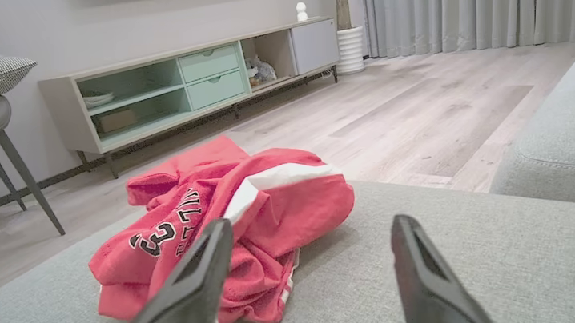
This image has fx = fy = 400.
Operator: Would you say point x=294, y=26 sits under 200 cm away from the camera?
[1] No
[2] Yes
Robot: 1
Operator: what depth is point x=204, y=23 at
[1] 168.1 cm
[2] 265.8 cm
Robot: 2
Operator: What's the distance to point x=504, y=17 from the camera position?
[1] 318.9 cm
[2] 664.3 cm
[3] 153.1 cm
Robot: 1
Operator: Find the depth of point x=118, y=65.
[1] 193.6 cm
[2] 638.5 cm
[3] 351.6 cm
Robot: 1
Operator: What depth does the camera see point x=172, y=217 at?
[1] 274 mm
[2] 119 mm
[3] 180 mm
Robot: 1
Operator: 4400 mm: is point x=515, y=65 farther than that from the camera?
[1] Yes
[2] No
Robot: 2
